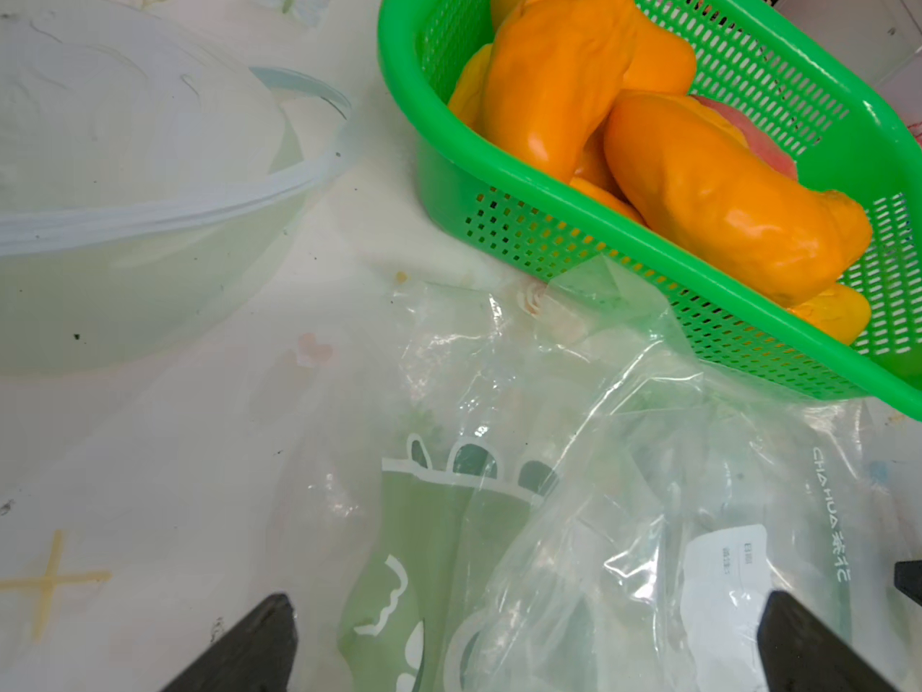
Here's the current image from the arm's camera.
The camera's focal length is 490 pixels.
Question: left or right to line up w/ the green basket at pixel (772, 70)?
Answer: Confirmed: right.

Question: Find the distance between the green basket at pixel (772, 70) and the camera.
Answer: 37.5cm, roughly.

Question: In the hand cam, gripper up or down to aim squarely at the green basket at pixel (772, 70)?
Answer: Direction: up.

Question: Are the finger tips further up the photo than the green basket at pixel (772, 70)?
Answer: No.

